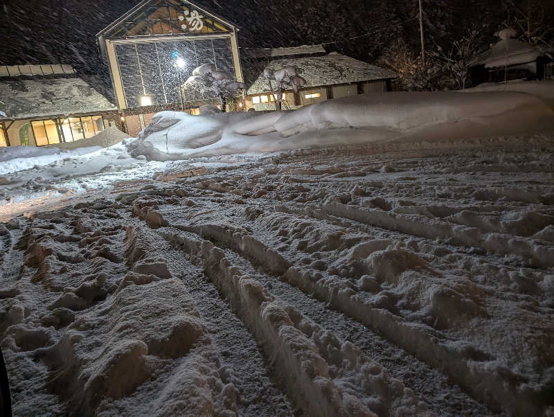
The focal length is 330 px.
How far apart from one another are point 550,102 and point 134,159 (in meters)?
12.3

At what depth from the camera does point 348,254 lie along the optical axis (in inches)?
92.4

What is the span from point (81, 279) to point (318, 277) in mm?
1926

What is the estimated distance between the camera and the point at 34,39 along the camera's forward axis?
962 inches

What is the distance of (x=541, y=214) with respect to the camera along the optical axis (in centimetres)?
253

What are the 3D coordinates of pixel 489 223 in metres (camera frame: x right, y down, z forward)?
(1.67, 0.12, 2.56)

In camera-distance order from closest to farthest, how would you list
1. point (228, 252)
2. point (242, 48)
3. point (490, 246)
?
point (490, 246)
point (228, 252)
point (242, 48)

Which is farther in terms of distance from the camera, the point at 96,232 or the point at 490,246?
the point at 96,232

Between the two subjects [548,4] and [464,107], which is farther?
[548,4]

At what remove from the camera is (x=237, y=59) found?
74.9 ft

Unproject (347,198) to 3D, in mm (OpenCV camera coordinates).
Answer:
(816, -115, 3760)

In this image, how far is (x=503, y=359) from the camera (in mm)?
1367

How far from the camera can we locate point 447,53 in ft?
96.7

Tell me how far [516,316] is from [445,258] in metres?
0.66

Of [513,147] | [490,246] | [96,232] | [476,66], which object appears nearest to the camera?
[490,246]

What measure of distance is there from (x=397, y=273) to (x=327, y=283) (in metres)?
0.44

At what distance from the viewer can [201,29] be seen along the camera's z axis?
21953 millimetres

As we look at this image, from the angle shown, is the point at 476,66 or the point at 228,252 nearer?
the point at 228,252

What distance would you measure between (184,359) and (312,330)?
649 millimetres

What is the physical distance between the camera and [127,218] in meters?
4.46

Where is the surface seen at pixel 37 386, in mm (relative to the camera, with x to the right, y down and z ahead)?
(-1173, 868, 1598)

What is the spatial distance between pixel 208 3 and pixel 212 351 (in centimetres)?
3798

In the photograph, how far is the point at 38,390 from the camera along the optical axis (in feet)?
5.16
